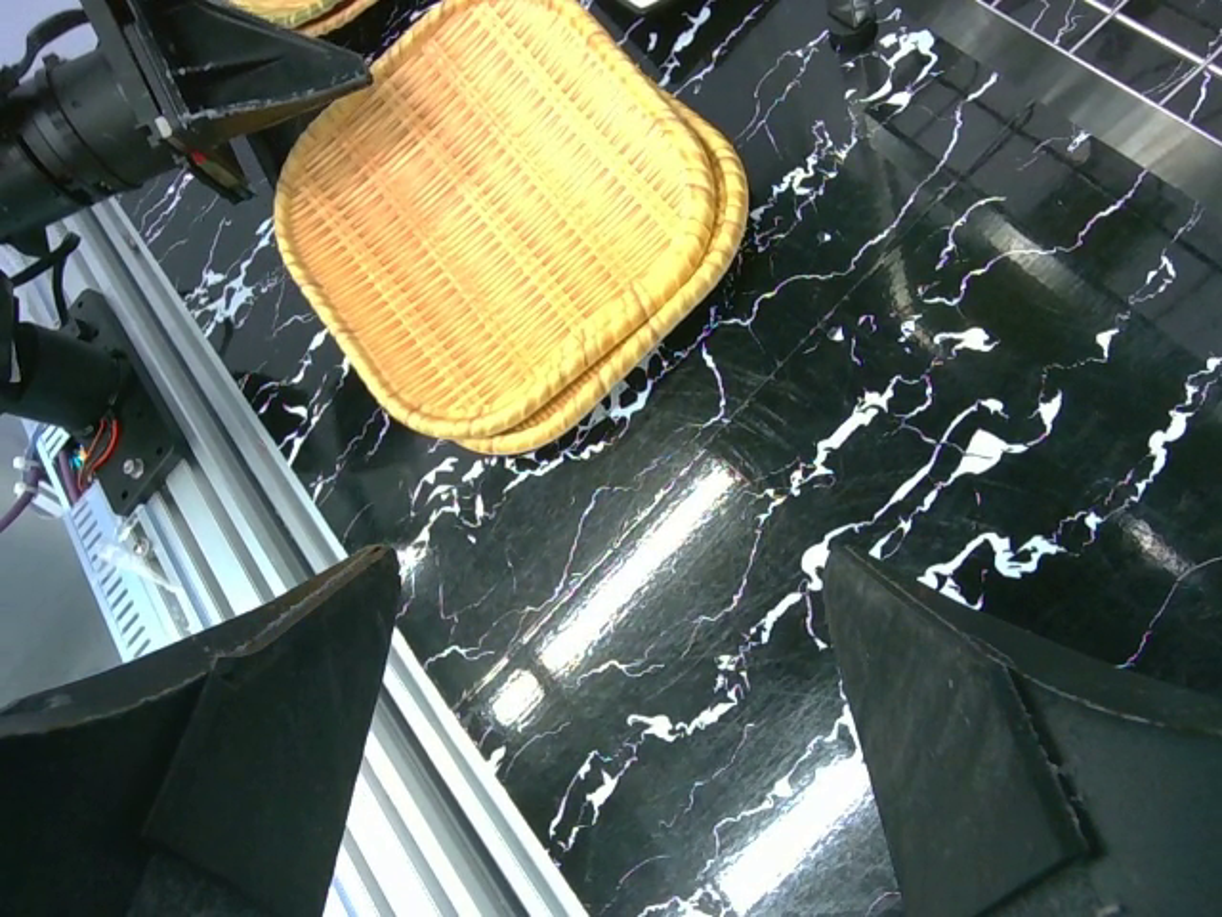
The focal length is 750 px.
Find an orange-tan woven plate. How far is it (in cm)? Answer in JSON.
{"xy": [493, 211], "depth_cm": 38.5}
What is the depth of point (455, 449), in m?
0.405
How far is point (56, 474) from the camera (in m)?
0.554
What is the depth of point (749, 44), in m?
0.387
